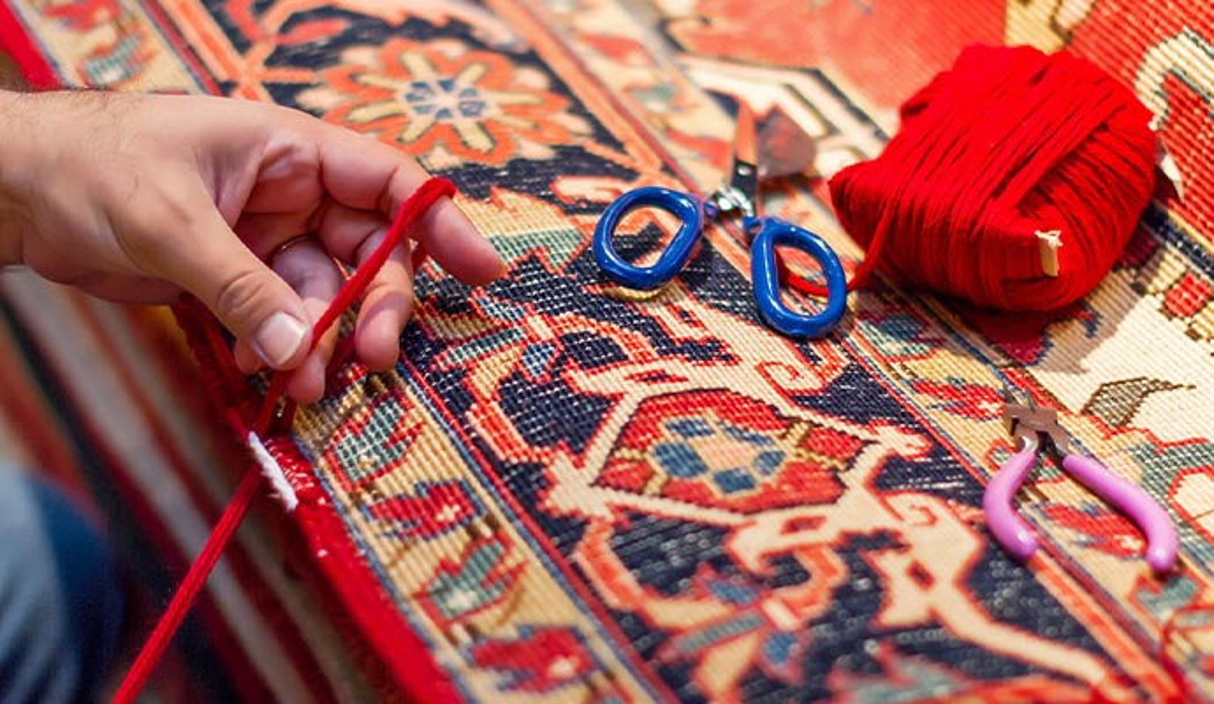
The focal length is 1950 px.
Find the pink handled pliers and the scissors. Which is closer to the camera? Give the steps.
Pink handled pliers: at (1074, 465), depth: about 64.7 cm
Scissors: at (752, 224), depth: about 74.1 cm
Compare the depths: 64.7 < 74.1
Closer to the camera: pink handled pliers
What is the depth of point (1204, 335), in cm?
72.7
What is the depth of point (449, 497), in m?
0.617
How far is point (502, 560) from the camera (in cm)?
59.9
